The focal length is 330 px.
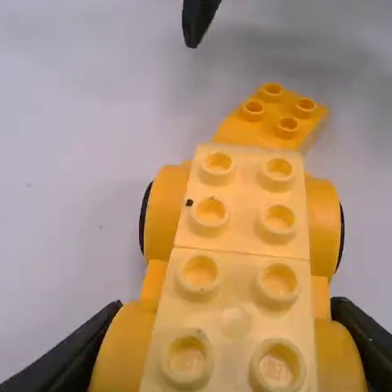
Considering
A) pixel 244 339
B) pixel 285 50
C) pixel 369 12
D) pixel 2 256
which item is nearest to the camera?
pixel 244 339

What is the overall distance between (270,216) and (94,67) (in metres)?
0.154

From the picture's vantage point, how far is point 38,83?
0.178m

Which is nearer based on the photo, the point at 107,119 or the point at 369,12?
the point at 107,119

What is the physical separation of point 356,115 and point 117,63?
0.453 feet

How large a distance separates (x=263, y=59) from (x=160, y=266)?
16.0 centimetres

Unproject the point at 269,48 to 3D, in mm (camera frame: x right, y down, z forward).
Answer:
(48, -96, 207)

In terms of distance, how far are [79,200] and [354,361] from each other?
11.0 centimetres

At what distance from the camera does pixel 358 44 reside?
21.7 cm

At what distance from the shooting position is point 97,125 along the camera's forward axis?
160 mm

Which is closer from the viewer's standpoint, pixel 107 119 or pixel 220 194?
pixel 220 194

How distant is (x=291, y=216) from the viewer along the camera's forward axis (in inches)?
3.07

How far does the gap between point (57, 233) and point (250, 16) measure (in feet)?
0.665

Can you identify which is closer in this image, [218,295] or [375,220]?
[218,295]

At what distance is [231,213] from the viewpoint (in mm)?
80

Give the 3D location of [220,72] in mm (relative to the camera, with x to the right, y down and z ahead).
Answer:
(15, -72, 189)

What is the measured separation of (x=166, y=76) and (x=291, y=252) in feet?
0.471

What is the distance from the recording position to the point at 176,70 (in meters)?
0.189

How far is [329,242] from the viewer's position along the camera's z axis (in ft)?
0.276

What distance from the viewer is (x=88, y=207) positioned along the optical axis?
0.131m

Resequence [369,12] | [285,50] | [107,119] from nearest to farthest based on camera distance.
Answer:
[107,119]
[285,50]
[369,12]

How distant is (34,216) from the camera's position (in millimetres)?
129

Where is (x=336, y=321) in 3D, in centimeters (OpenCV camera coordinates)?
(3.7, 3.3, 8.1)
